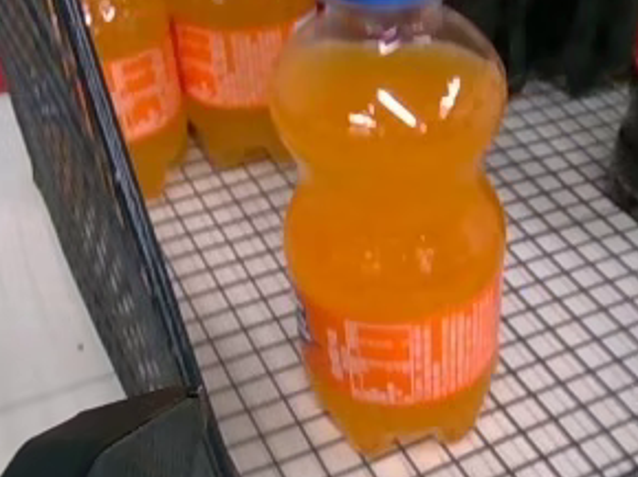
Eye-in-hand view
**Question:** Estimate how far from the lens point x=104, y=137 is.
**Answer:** 159 millimetres.

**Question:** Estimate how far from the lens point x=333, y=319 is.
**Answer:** 236 millimetres.

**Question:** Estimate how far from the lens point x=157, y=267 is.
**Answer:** 159 millimetres.

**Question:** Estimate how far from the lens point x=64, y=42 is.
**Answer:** 162 millimetres.

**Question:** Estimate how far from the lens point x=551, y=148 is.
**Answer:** 416 millimetres.

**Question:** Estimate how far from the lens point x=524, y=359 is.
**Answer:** 307 millimetres.

